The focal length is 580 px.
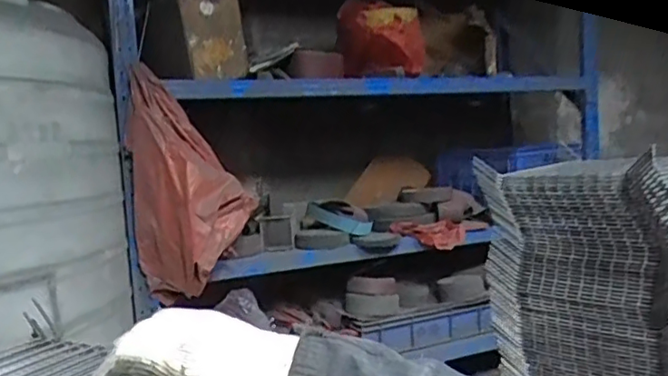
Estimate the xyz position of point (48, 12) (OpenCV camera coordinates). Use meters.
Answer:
(-0.706, -0.435, 1.441)

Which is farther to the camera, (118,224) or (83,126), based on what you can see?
(118,224)

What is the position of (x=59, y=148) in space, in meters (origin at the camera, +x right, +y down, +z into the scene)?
(-0.663, -0.095, 1.405)

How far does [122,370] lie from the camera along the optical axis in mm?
377

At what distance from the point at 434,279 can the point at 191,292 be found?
1.031 m

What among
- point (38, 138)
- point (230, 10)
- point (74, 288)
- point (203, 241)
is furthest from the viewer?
point (230, 10)

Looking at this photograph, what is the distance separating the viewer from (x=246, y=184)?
245.1 centimetres

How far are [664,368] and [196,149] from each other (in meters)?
1.290

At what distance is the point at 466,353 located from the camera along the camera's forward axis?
230.6 centimetres

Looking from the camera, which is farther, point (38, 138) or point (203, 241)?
point (203, 241)

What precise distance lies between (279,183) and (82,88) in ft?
3.636

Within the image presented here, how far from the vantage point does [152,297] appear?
1.771 meters

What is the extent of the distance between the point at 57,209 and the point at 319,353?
120.1 cm

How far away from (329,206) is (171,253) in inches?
25.19

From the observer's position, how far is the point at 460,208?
91.42 inches

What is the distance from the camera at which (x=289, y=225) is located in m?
1.944

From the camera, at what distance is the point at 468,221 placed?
237.2cm

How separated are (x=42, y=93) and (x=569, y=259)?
1142 mm

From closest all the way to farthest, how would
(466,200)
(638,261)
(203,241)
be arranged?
(638,261)
(203,241)
(466,200)

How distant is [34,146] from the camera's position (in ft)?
4.359

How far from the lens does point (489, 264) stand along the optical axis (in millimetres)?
887

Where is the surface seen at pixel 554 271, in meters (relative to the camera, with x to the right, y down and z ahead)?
(0.319, 0.120, 0.844)

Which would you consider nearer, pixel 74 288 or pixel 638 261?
pixel 638 261
